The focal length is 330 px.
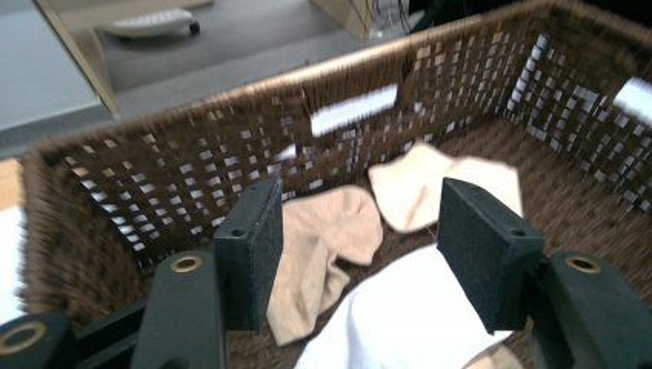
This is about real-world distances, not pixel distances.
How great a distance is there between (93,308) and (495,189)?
0.906 feet

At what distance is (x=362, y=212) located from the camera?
26.4 cm

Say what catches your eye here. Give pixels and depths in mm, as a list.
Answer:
- tan sock (323, 237): 244 mm
- white sock (408, 315): 197 mm
- beige sock (431, 188): 277 mm

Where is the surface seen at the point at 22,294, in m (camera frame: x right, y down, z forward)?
(-0.104, 0.038, 0.114)

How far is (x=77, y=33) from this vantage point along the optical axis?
1177 mm

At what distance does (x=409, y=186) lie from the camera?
0.28 m

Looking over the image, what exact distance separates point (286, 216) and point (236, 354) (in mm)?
100

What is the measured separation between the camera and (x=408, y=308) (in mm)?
202

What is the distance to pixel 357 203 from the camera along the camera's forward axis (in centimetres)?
27.0

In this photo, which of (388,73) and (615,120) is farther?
(615,120)

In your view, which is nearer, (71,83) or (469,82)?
(469,82)

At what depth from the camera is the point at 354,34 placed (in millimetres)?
1691

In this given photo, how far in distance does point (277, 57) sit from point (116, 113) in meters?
0.73

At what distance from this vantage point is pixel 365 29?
5.354ft

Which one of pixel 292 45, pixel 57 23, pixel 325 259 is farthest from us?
pixel 292 45

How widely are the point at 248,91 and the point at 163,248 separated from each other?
0.14 m

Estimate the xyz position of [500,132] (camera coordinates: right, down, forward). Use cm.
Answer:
(17.4, -5.2, 33.2)

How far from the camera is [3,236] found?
0.27 meters
